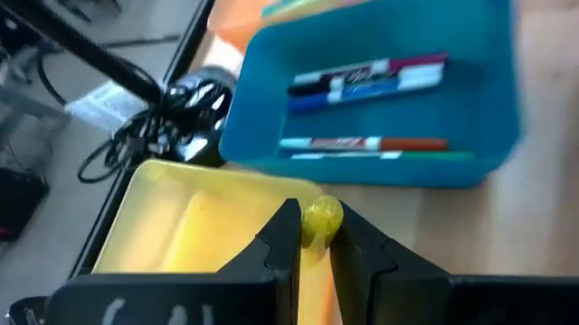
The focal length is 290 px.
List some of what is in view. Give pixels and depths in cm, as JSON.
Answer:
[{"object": "short yellow marker", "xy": [321, 219], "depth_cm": 8.7}, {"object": "yellow rectangular plastic bin", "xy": [173, 221], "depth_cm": 30.0}]

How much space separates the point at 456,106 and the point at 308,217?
184 millimetres

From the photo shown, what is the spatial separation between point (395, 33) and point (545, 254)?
0.178 meters

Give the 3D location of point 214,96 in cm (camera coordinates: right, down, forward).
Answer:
(-7.7, -7.0, 29.6)

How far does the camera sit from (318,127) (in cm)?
26.7

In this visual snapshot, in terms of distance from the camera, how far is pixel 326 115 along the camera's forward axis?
0.882 ft

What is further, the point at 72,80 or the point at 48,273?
the point at 72,80

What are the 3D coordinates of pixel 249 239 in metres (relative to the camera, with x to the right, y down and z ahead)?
(-0.037, 0.066, 0.258)

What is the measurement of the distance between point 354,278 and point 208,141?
0.237m

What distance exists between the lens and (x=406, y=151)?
0.216 meters

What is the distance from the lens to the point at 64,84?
2.728 meters

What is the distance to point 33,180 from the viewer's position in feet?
6.917

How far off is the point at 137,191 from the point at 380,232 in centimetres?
24.3

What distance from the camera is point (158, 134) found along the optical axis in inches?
12.12

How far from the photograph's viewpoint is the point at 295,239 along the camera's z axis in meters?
0.073

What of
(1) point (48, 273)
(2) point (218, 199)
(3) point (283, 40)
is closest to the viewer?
(3) point (283, 40)

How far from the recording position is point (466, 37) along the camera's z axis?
0.212m

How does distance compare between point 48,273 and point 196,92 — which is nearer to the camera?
point 196,92
